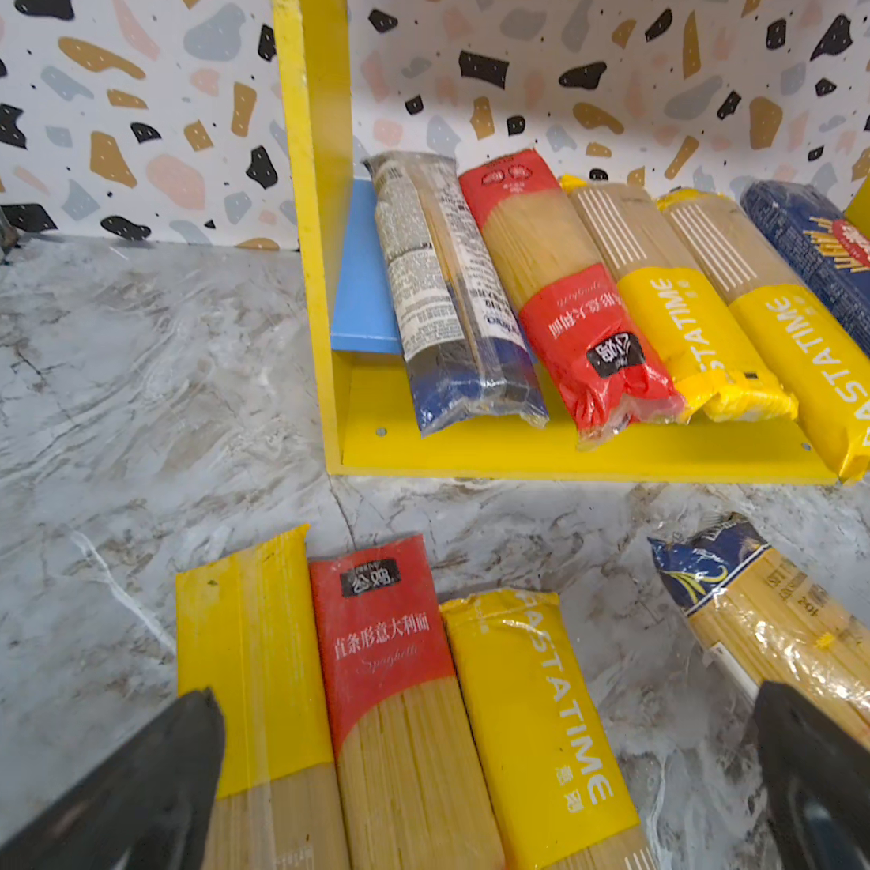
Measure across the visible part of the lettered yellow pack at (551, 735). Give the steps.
Physical size ≈ 7.8 cm
Edges: (479, 754), (601, 722)
Size in pixels = √((601 − 479)² + (754 − 722)²) = 126 px
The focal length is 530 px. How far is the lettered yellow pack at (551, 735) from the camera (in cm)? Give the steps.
Distance from the camera = focal length × physical size / size in pixels = 530 × 7.8 / 126 = 32.8 cm
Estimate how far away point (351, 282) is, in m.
0.38
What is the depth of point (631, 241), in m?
0.42
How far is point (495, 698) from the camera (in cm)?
33.5
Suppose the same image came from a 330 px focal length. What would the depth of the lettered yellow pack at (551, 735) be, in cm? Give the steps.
Distance from the camera = focal length × physical size / size in pixels = 330 × 7.8 / 126 = 20.4 cm
